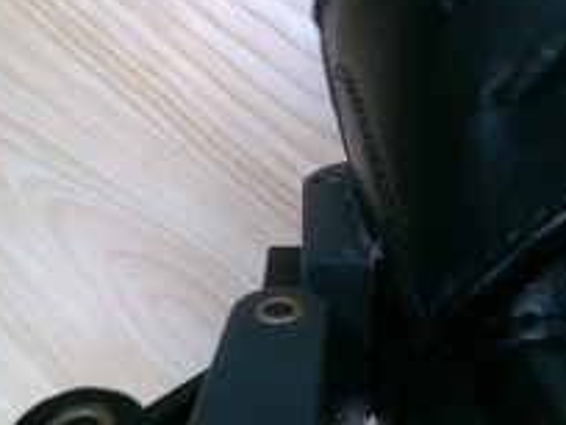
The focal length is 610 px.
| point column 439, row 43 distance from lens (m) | 0.08 |
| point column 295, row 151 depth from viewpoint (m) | 0.18 |
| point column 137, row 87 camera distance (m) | 0.20 |
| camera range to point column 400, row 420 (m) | 0.08 |
